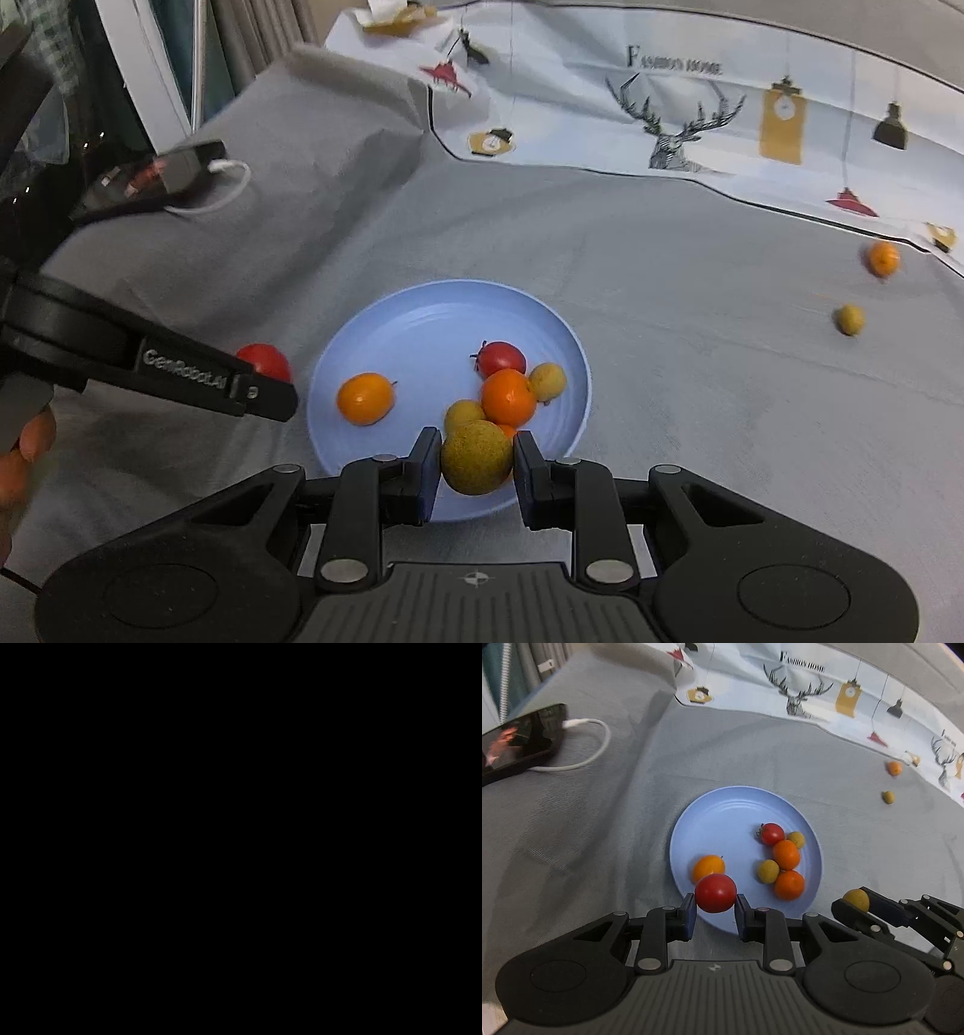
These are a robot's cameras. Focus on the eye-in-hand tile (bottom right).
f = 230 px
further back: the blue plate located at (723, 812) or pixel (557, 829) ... blue plate located at (723, 812)
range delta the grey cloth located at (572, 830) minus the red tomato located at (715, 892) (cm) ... 3.6
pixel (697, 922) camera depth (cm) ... 23.8
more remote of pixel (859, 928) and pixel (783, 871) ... pixel (783, 871)
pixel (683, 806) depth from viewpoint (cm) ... 29.6
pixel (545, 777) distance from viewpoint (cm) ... 13.6
